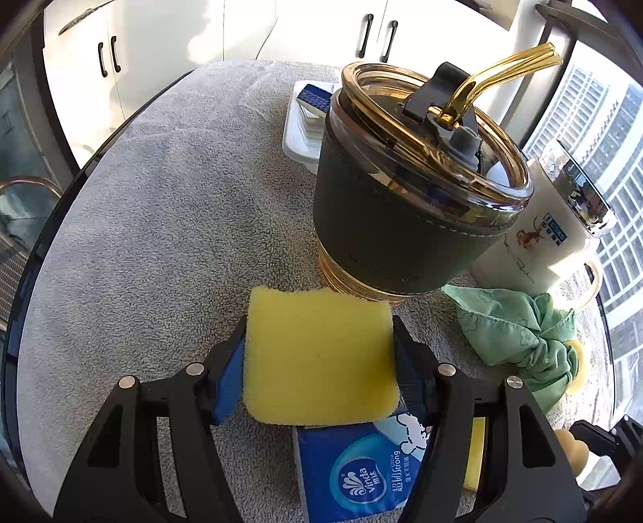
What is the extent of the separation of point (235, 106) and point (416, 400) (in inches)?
13.36

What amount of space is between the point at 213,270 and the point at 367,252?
97 mm

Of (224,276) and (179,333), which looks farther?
(224,276)

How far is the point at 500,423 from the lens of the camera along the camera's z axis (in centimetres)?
5.0

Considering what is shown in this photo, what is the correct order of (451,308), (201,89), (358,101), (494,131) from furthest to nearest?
(201,89)
(451,308)
(494,131)
(358,101)

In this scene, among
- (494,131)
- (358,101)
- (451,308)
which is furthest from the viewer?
(451,308)

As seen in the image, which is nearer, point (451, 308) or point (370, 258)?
point (370, 258)

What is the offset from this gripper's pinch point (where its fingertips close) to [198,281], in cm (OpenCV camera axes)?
(-7.3, -2.1, 0.7)

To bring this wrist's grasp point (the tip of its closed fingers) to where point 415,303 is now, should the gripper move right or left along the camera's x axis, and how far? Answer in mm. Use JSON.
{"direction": "right", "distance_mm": 62}

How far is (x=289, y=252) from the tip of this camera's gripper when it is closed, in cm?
5.0

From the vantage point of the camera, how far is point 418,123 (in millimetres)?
76

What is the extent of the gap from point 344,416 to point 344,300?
52 millimetres

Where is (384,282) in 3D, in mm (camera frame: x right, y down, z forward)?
(27, 10, 101)

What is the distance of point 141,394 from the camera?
0.060m

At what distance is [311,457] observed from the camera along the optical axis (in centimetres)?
7.7

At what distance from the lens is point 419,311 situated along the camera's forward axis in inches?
5.80

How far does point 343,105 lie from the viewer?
0.070 m

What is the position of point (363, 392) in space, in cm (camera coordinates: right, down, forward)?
(1.8, 5.6, 9.1)

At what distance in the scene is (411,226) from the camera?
7.2 cm

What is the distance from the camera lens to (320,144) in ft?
0.726

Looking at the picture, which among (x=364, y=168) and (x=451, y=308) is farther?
(x=451, y=308)

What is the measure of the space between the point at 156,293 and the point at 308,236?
0.107m

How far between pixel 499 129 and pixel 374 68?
6.7cm

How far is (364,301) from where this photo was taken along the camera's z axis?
0.111 m

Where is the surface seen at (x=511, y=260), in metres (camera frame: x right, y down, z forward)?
(0.133, 0.002, 0.133)

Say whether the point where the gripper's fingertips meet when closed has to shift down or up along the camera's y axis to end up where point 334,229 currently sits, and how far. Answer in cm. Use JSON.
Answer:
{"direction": "up", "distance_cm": 4.6}
